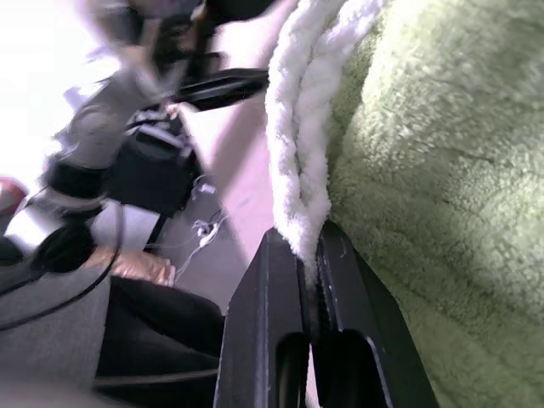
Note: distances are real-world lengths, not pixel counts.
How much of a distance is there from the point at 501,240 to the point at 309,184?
0.145 feet

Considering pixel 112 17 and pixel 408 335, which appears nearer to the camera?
pixel 408 335

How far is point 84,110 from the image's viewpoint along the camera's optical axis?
0.271 m

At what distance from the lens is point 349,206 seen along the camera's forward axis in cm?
8.8

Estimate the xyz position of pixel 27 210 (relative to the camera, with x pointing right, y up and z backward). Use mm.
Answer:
(-227, -6, -313)

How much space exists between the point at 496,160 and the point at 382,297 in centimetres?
3.9

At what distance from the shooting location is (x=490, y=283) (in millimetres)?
75

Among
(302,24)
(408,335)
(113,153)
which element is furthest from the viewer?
(113,153)

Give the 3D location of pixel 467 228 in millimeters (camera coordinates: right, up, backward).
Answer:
(46, -6, -76)

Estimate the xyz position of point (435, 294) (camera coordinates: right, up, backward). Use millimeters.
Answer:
(42, -22, -83)

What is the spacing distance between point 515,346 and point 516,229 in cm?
2.7

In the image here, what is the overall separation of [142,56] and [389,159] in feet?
0.687

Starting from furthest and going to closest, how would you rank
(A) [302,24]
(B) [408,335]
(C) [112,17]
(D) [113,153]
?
(D) [113,153] > (C) [112,17] > (A) [302,24] > (B) [408,335]

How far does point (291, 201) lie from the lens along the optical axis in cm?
7.6

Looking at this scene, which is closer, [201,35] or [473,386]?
[473,386]

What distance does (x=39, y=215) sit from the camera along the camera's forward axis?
0.312 metres

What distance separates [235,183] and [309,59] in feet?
0.703

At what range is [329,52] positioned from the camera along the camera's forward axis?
0.292 feet

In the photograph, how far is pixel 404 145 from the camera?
3.04 inches

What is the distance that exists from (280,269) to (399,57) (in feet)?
0.180

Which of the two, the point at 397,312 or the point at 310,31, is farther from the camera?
the point at 310,31

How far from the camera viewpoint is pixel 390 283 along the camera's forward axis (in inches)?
3.54

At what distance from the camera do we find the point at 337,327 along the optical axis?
0.060 meters
